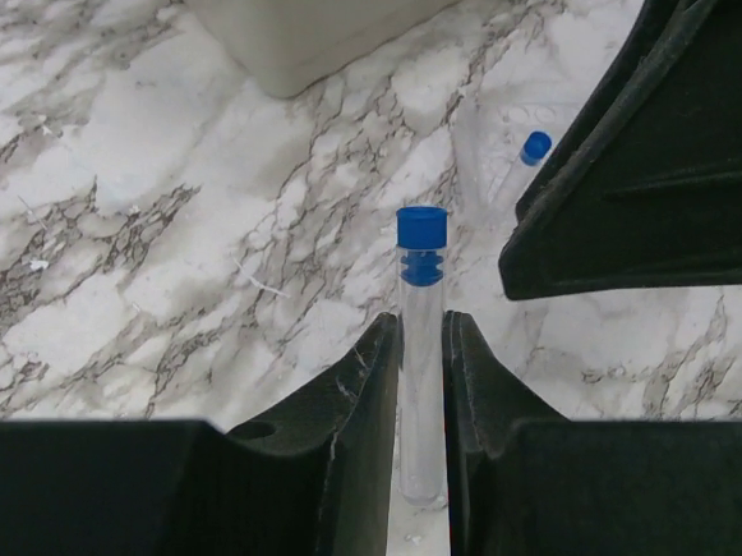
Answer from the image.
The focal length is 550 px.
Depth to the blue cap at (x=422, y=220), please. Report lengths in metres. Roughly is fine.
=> ~0.13 metres.
